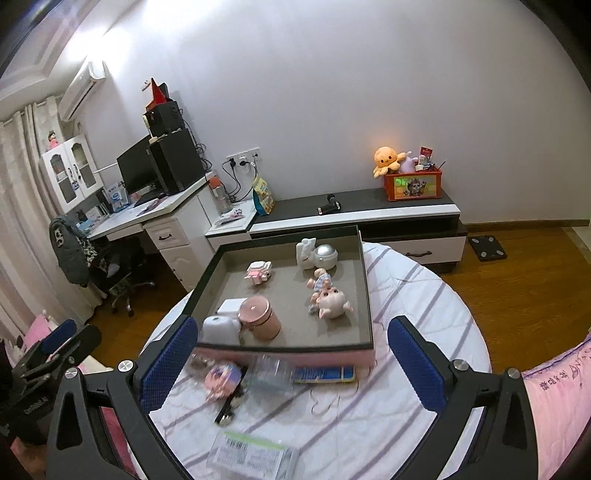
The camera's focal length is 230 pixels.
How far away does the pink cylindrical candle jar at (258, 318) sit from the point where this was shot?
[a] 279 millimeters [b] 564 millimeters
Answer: a
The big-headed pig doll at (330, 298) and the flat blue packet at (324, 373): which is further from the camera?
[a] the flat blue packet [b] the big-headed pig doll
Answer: b
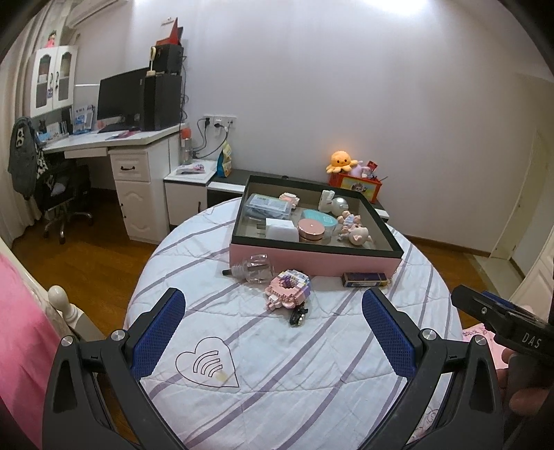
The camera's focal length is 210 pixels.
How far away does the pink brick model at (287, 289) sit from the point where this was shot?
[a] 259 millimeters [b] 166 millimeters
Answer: a
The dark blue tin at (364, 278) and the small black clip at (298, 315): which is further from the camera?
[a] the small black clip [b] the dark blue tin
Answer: b
